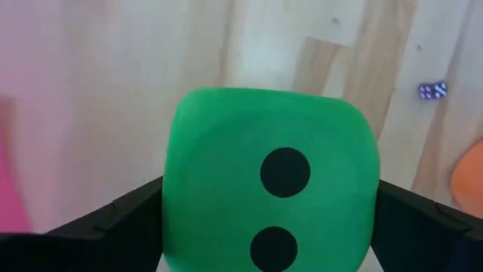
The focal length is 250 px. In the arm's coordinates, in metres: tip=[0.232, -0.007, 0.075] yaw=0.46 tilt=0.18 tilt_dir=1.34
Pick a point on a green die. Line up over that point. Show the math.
Green die: at (270, 181)
Spot straight below the gripper: (266, 180)
Error right in the image ≈ -0.005 m
Error up in the image ≈ 0.011 m
Image right, in the arm's axes = (cos(yaw), sin(yaw)) = (cos(0.46), sin(0.46)) = (0.896, 0.444)
Image up, in the arm's axes = (-sin(yaw), cos(yaw)) = (-0.444, 0.896)
Move = error right * image right + error up * image up = -0.005 * (0.896, 0.444) + 0.011 * (-0.444, 0.896) = (-0.009, 0.008) m
Goal = tip + move = (0.232, -0.007) + (-0.009, 0.008) = (0.223, 0.001) m
Length of the move = sqrt((-0.009)^2 + 0.008^2) = 0.012 m
Lined up to begin with (within 0.02 m)? 0.012 < 0.02, so yes
